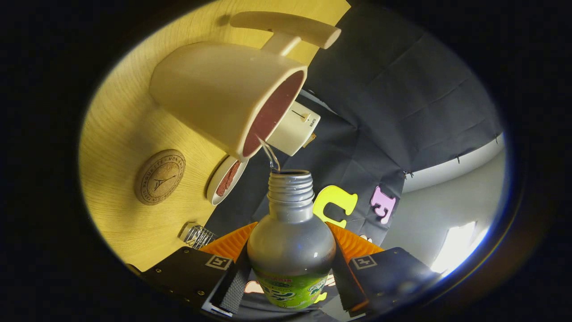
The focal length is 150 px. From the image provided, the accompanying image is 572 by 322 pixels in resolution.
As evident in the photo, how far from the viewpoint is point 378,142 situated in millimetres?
1043

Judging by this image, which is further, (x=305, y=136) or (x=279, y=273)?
(x=305, y=136)

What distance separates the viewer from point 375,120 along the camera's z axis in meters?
0.894

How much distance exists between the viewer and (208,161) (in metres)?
0.238

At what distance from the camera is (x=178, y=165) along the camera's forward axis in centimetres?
14.6

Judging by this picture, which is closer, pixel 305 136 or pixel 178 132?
pixel 178 132

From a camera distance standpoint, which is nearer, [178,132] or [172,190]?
[178,132]

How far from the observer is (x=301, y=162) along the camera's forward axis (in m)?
0.804

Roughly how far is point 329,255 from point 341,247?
1.1cm

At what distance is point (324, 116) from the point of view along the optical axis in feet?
3.069

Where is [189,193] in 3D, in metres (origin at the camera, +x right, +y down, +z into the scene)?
(-0.187, 0.057, 0.223)

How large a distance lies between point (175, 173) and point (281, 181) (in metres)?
0.155

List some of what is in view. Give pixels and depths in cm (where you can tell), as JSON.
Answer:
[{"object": "small white dish", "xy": [225, 180]}, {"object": "juice bottle", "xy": [291, 250], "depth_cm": 7.7}, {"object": "cream cup", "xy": [228, 91]}, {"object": "round cork coaster", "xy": [160, 176]}, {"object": "thin clear stream", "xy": [270, 157]}, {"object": "pale wooden counter", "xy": [116, 134]}]

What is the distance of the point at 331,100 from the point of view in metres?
0.895

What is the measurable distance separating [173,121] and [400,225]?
3.131 meters

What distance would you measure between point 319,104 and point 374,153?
2.024ft

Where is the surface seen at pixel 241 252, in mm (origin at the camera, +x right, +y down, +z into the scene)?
(-34, 68, 82)

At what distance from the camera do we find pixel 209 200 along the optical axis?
0.948ft
